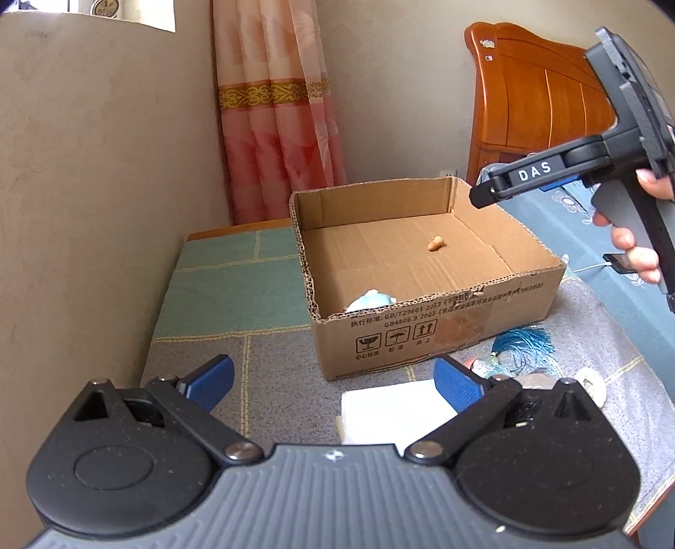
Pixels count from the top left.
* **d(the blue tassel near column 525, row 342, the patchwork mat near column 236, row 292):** 33.1 centimeters
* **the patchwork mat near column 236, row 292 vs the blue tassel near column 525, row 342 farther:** the patchwork mat
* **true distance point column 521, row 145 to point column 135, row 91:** 131.9 centimeters
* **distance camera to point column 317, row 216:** 43.5 centimeters
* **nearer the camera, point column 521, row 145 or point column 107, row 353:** point column 107, row 353
